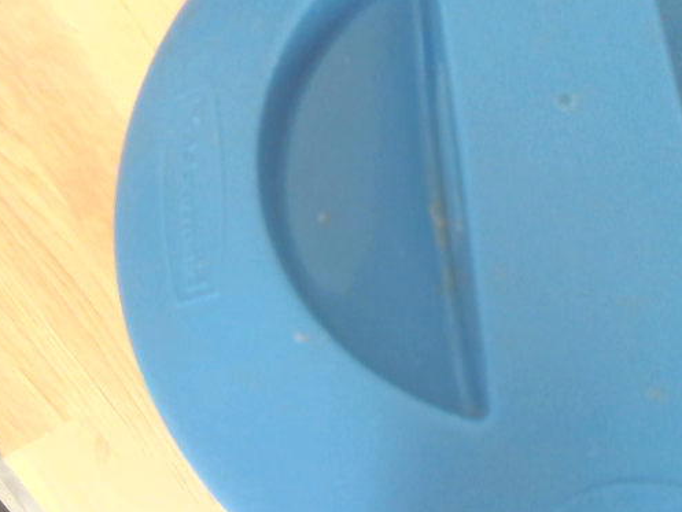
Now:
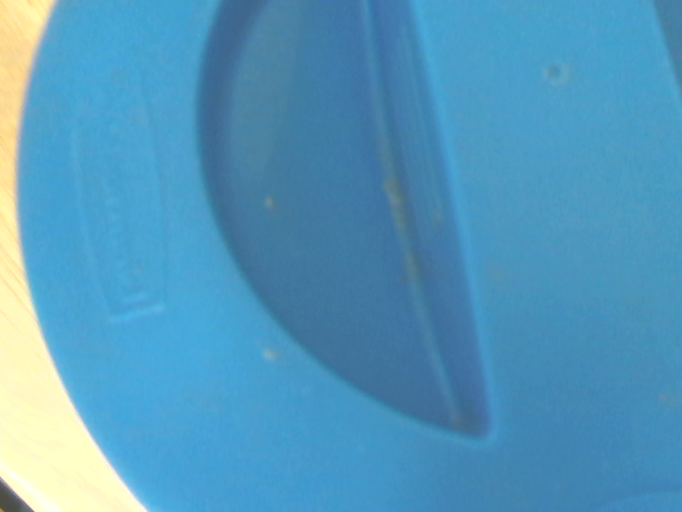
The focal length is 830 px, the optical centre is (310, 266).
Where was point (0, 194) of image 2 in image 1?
[114, 288]
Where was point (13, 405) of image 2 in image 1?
[119, 509]
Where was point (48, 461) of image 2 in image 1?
out of view
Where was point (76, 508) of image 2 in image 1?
out of view
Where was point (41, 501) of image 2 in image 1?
out of view
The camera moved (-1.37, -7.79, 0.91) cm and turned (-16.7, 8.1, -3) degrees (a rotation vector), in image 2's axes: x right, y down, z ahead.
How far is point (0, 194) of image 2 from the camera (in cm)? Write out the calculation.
Same point in image 1: (114, 288)
Lens distortion: small
With the camera's turn undone = (114, 288) rotated by (16.7, -8.1, 3) degrees = (-20, 21)
Disparity in y = 21 − 194 = -173 px
Pixels from centre = 21 − 266 = -245 px
Depth = (focal length × move down − pixels from centre × move ahead) ÷ disparity = (830 × (-7.79) − (-245) × 0.91) ÷ (-173) = (-6465.7 − (-222.95)) ÷ (-173) = -6242.75 ÷ (-173) = 36.1 cm
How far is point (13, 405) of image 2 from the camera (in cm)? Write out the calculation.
Same point in image 1: (119, 509)
Lens distortion: small
With the camera's turn undone = (119, 509) rotated by (16.7, -8.1, 3) degrees = (-6, 252)
Disparity in y = 252 − 405 = -153 px
Pixels from centre = 252 − 266 = -14 px
Depth = (focal length × move down − pixels from centre × move ahead) ÷ disparity = (830 × (-7.79) − (-14) × 0.91) ÷ (-153) = (-6465.7 − (-12.74)) ÷ (-153) = -6452.96 ÷ (-153) = 42.2 cm
